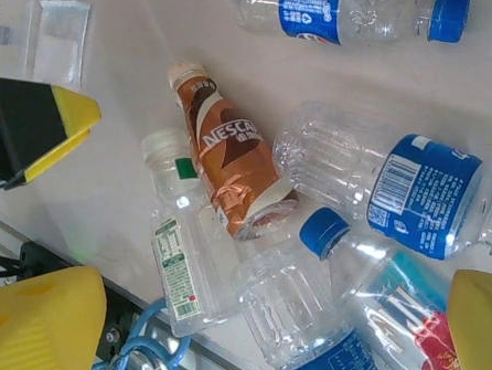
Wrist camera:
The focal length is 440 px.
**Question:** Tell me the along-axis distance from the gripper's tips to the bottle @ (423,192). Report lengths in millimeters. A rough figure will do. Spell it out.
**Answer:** one hundred twenty-three millimetres

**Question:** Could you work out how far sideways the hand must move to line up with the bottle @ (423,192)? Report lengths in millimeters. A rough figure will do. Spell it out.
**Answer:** right seventy-eight millimetres

